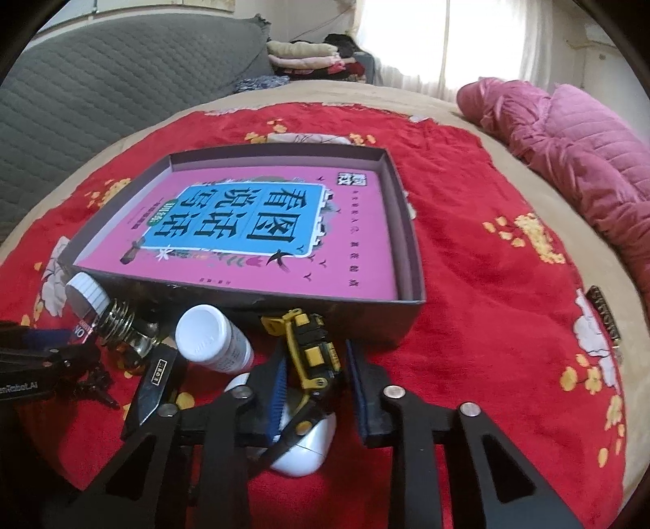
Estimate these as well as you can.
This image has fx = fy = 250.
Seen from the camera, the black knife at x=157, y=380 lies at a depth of 10.4 centimeters.
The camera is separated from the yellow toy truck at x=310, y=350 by 9.8 centimeters.
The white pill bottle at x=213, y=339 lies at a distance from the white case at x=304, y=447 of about 6.2 centimeters.
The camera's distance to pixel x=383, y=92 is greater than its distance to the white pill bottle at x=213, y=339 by 90.4 centimeters.
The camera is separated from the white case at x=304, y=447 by 9.2 centimeters.
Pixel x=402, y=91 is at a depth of 112.3 centimeters.
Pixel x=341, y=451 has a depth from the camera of 9.9 centimeters.
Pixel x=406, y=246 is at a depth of 15.5 centimeters.
